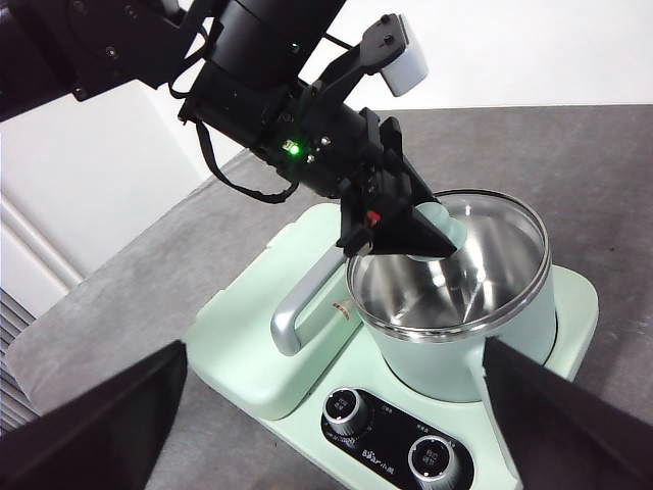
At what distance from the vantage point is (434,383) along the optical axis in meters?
0.358

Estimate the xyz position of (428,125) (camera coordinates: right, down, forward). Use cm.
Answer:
(17.1, -21.7, 84.4)

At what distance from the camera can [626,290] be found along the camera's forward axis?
447 millimetres

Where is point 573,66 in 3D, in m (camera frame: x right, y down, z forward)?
(0.355, -0.262, 0.685)

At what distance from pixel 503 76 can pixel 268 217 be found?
1.502 feet

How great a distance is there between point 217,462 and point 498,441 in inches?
11.22

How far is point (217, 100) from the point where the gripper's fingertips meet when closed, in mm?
203

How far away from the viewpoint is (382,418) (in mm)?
377

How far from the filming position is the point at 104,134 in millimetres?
1411

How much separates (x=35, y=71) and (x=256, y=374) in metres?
0.287

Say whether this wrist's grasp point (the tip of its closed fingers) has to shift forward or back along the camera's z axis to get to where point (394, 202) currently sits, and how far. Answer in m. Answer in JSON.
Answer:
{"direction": "forward", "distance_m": 0.171}

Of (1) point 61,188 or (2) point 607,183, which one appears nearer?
(2) point 607,183

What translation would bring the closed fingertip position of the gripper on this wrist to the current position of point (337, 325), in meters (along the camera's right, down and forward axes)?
(0.001, 0.049, 0.317)

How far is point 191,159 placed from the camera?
1632 mm

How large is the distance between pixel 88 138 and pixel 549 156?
50.64 inches

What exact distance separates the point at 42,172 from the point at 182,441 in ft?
3.702

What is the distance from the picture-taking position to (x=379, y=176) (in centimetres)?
29.7

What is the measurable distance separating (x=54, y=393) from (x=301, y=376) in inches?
17.27

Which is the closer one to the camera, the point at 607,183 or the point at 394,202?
the point at 394,202

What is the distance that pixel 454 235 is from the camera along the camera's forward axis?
13.42 inches

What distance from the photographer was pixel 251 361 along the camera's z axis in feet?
1.418

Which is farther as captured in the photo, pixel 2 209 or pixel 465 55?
pixel 2 209

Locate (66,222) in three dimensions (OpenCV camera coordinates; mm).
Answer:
(-808, -65, 1396)

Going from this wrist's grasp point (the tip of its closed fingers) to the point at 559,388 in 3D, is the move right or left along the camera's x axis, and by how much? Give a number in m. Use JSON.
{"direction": "right", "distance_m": 0.044}

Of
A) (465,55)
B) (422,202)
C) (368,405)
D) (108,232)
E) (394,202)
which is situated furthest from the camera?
(108,232)

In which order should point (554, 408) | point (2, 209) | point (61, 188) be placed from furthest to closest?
point (61, 188) > point (2, 209) > point (554, 408)

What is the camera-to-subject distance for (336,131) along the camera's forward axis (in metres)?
0.288
